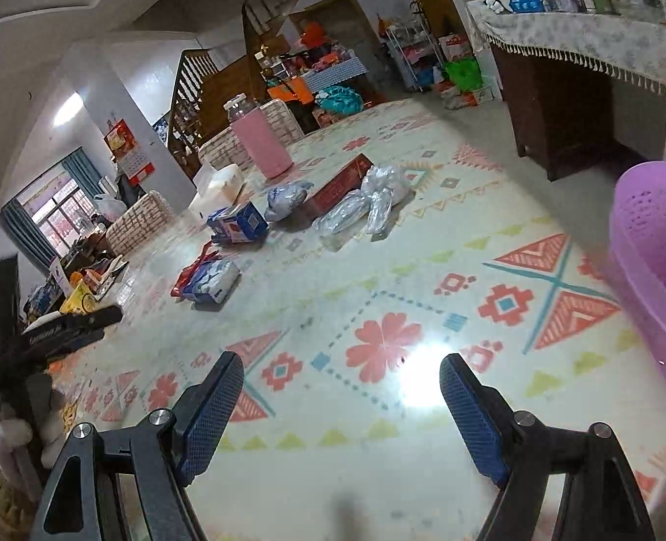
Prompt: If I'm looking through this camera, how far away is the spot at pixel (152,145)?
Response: 2.50 m or so.

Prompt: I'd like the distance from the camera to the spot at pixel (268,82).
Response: Looks like 2.47 m.

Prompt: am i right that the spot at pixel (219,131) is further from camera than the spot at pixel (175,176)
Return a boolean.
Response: true

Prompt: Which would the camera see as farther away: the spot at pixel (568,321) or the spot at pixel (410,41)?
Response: Farther: the spot at pixel (410,41)

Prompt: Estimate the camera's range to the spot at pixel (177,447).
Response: About 0.06 m from the camera.

